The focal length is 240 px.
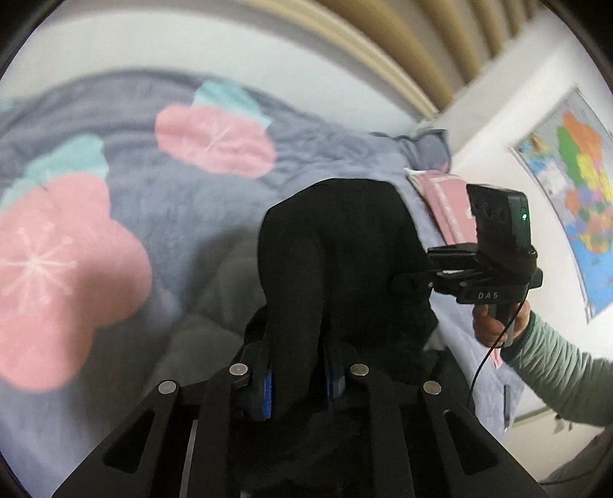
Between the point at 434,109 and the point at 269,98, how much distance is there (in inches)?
24.89

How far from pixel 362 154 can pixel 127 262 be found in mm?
553

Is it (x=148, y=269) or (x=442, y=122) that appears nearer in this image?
(x=148, y=269)

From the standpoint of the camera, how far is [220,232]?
231 mm

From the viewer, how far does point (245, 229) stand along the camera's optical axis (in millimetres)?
253

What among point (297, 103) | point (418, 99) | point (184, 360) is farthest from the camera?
point (418, 99)

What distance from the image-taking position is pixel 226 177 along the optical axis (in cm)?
27.0

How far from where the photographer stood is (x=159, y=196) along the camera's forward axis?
201mm

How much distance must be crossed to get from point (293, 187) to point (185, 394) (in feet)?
1.05

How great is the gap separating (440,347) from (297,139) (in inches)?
18.70

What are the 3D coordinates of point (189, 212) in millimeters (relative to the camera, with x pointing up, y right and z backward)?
(49, -114, -217)

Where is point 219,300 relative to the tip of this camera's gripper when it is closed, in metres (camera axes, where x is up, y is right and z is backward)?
(0.000, -0.074, -0.071)

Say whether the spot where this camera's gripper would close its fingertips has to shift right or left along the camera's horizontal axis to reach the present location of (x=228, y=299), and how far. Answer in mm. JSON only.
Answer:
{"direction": "left", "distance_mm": 67}

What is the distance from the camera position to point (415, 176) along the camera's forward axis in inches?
26.30

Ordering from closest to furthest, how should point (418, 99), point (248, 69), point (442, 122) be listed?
point (248, 69)
point (418, 99)
point (442, 122)

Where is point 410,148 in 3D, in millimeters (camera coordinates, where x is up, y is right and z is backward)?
(401, 383, -719)

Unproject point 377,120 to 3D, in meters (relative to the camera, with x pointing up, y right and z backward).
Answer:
(0.448, 0.239, -0.633)

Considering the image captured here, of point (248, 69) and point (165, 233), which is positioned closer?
point (165, 233)

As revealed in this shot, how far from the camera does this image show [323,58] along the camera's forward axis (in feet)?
1.23

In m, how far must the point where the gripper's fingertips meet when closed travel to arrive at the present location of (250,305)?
0.10

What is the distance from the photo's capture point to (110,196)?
165 millimetres

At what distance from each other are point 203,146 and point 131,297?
0.702ft

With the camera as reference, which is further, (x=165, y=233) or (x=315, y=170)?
(x=315, y=170)

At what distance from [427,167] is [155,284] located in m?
0.86

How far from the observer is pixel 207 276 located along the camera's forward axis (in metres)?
0.20

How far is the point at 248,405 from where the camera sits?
0.07 m

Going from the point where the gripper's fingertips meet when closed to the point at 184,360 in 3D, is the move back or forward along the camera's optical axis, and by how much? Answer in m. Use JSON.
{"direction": "forward", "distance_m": 0.024}
